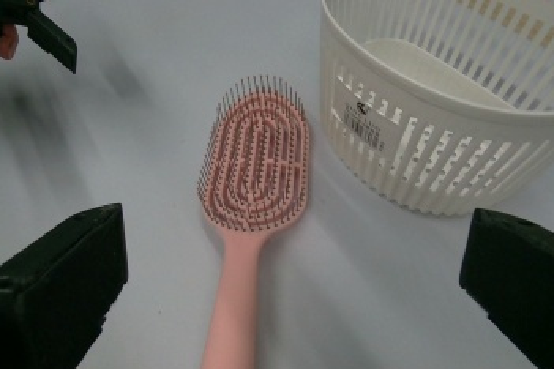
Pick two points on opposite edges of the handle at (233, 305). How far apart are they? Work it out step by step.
True size ≈ 2.2 cm
Edge pixels: (215, 304), (255, 308)
Size in pixels = √((255 − 215)² + (308 − 304)²) = 40 px
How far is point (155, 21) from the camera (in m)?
0.37
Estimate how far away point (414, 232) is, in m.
0.22
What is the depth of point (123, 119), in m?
0.30
